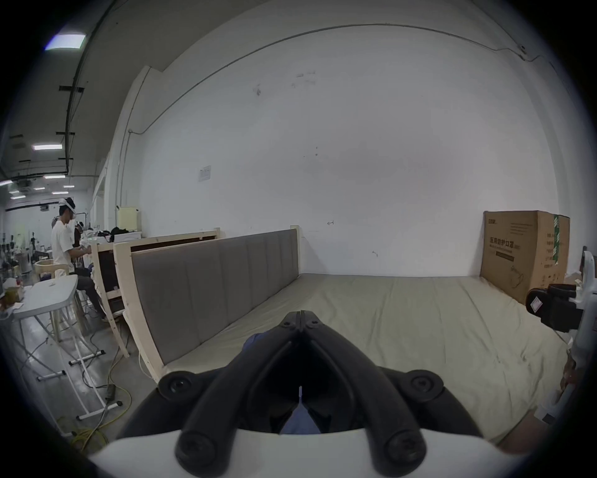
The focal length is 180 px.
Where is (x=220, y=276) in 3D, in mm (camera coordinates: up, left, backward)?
(-140, 298, -627)

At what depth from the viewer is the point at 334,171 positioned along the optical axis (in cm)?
126.3

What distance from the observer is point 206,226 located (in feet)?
5.96

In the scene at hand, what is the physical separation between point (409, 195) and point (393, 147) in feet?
1.22

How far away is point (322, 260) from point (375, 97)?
56.37 inches

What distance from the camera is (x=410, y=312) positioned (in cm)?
64.9

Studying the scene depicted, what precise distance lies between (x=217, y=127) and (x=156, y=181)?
5.367 feet

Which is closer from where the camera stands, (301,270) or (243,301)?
(243,301)

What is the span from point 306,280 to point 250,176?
3.491 feet

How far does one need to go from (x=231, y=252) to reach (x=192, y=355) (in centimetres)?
42.6

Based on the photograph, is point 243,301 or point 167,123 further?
point 167,123

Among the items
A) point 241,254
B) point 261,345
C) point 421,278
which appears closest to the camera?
point 261,345

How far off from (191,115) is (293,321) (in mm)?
3029

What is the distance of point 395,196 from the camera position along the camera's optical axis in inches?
44.04

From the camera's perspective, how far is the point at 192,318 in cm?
48.4

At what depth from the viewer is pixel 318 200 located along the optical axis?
1335 millimetres

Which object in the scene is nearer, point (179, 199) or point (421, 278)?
point (421, 278)

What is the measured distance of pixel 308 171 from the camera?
4.386 ft

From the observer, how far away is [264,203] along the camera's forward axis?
1514 mm

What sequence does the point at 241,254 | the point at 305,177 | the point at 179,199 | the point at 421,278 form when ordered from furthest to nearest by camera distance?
1. the point at 179,199
2. the point at 305,177
3. the point at 421,278
4. the point at 241,254

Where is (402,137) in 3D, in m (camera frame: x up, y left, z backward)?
(0.767, -0.774, -1.034)

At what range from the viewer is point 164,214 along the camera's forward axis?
7.234 feet

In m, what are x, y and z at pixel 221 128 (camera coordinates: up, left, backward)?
(1.269, 0.886, -1.639)
